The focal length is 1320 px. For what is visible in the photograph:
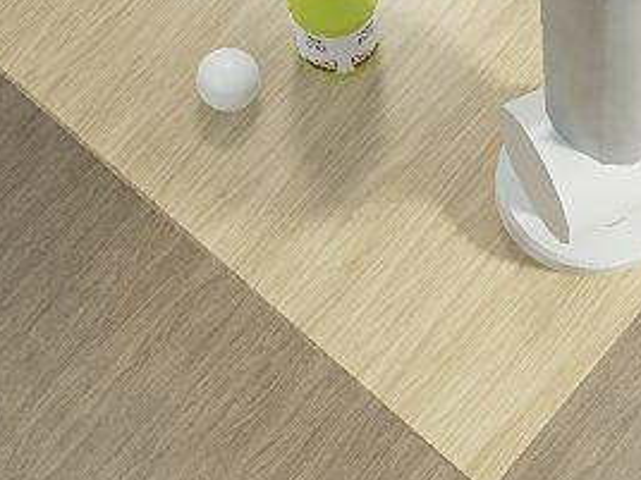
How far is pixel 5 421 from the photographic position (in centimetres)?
158.7

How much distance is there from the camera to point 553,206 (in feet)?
2.775

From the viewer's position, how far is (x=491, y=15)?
3.342 ft

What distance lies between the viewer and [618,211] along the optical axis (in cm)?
84.1

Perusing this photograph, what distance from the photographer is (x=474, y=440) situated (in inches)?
37.34
